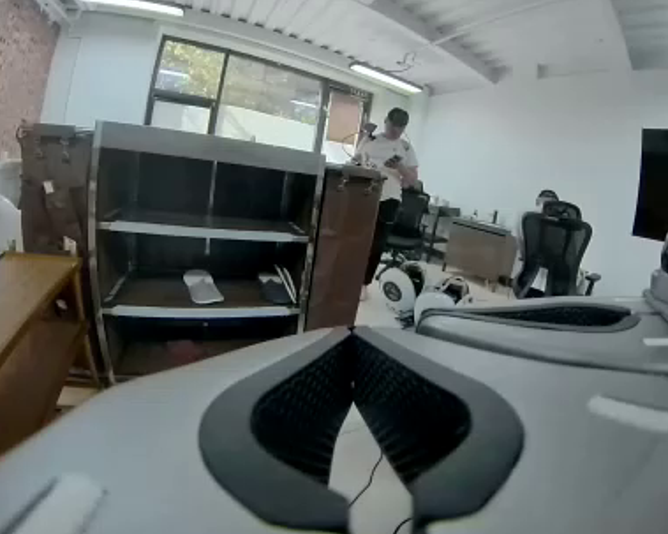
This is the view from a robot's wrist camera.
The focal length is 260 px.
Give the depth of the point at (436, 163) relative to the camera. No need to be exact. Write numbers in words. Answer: Three hundred eighty-seven centimetres
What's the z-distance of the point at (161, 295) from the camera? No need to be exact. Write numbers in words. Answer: Ninety-six centimetres
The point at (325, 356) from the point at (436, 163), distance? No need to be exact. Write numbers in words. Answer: Four hundred forty-five centimetres
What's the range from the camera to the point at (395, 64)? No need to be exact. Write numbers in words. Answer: Three hundred twenty-nine centimetres
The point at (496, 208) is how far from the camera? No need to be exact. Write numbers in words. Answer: Three hundred sixteen centimetres
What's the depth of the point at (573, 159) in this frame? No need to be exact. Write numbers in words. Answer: Two hundred twenty-four centimetres
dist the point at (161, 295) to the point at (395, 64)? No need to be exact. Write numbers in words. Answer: Four hundred thirty-two centimetres
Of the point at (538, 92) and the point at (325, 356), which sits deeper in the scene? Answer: The point at (538, 92)
